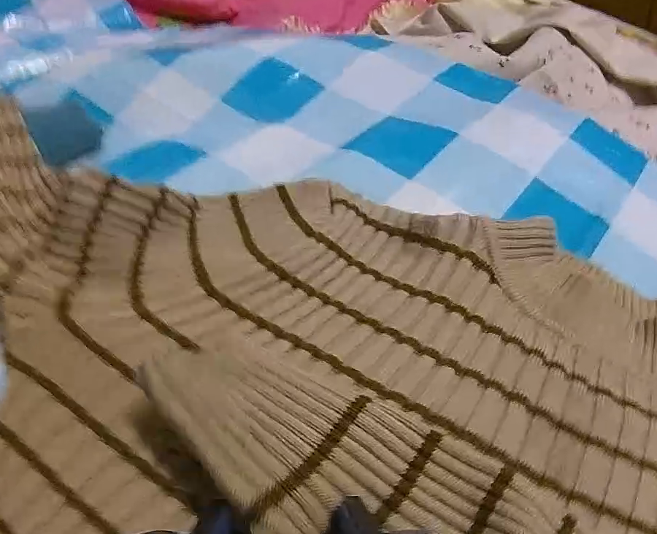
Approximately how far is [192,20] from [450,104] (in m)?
0.418

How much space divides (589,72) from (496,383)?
1.463 feet

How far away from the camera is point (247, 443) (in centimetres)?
14.1

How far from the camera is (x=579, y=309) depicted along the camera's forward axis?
0.771ft

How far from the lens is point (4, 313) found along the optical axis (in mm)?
202

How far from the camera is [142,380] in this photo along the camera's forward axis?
0.567ft

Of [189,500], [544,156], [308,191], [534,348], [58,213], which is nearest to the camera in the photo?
[189,500]

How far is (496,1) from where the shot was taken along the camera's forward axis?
2.629ft

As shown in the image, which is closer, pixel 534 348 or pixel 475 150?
pixel 534 348

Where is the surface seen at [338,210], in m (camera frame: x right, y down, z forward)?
(0.005, -0.029, 0.275)

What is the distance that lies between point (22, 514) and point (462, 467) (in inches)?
5.67

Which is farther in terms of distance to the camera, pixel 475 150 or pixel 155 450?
pixel 475 150

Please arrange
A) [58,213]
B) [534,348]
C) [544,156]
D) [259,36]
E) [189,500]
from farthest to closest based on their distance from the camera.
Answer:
[259,36] > [544,156] > [58,213] > [534,348] > [189,500]

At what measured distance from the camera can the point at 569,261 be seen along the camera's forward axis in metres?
0.258

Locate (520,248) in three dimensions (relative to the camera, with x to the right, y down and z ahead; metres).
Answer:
(0.094, -0.012, 0.257)

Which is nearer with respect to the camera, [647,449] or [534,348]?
[647,449]

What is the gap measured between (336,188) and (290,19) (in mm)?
387

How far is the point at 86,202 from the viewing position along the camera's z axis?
9.40 inches

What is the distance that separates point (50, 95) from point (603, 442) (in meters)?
0.429

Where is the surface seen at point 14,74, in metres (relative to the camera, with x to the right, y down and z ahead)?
(-0.287, -0.197, 0.434)

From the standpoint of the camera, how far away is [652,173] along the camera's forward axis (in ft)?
1.103

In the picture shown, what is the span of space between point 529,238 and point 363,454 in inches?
6.44

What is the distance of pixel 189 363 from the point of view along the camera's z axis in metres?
0.176
